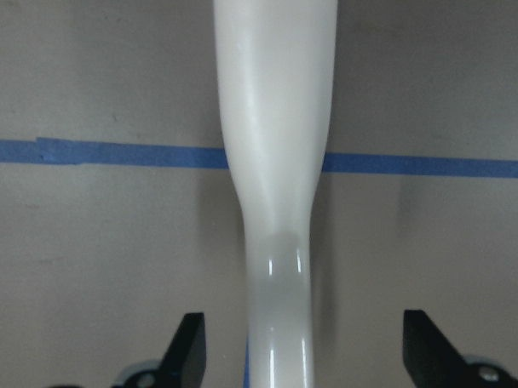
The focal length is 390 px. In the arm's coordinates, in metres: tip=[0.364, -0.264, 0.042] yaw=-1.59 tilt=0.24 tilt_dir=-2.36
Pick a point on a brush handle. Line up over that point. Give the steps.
Brush handle: at (275, 151)
Spot straight below the gripper: (304, 328)
Offset right in the image ≈ -0.013 m
Offset up in the image ≈ 0.077 m
Image right, in the arm's axes = (cos(yaw), sin(yaw)) = (cos(-1.59), sin(-1.59)) = (-0.019, -1.000)
Image up, in the arm's axes = (-sin(yaw), cos(yaw)) = (1.000, -0.019)
Move = offset right × image right + offset up × image up = -0.013 × (-0.019, -1.000) + 0.077 × (1.000, -0.019) = (0.077, 0.012) m
New position = tip + move = (0.364, -0.264) + (0.077, 0.012) = (0.441, -0.252) m
Length of the move = √(0.077² + 0.012²) = 0.078 m
Lined up before moving (within 0.02 m)? 0.078 ≥ 0.02, so no
